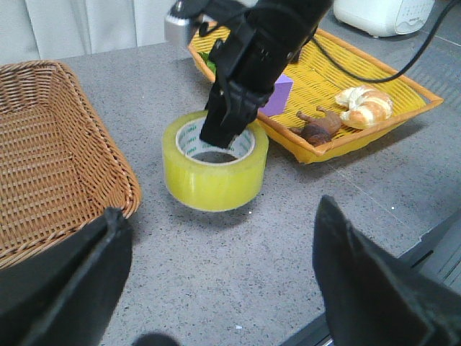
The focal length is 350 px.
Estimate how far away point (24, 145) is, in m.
0.458
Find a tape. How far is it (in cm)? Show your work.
Pixel: (209, 184)
Edges: (163, 154), (263, 170)
Size in the image = √((263 − 163)² + (170 − 154)²) = 101 px
Actual size ≈ 10.2 cm
Distance = focal length × actual size / size in the image = 350 × 10.2 / 101 = 35.3 cm
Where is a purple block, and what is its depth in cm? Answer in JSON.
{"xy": [276, 104], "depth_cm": 56.0}
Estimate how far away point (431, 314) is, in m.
0.065
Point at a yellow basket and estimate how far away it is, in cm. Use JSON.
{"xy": [318, 81], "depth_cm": 69.0}
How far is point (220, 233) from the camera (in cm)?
39.3
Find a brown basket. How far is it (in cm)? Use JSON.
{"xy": [65, 169], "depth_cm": 42.9}
